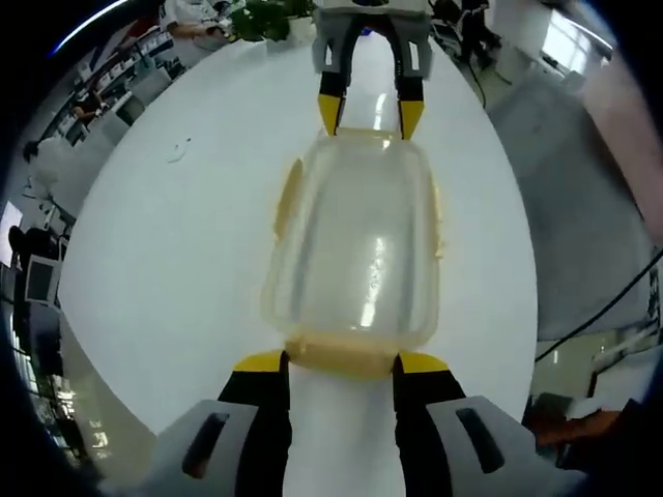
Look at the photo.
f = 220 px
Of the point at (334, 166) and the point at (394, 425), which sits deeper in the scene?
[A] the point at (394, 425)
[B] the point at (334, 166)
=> B
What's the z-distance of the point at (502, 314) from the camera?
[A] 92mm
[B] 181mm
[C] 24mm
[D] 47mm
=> B
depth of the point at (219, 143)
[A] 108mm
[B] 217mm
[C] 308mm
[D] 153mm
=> C
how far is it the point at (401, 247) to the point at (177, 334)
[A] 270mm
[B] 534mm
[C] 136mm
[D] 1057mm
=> A
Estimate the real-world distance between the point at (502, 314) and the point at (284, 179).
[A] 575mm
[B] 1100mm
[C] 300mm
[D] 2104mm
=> C
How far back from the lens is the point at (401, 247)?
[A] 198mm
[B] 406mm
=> A
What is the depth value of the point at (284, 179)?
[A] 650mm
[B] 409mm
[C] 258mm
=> C
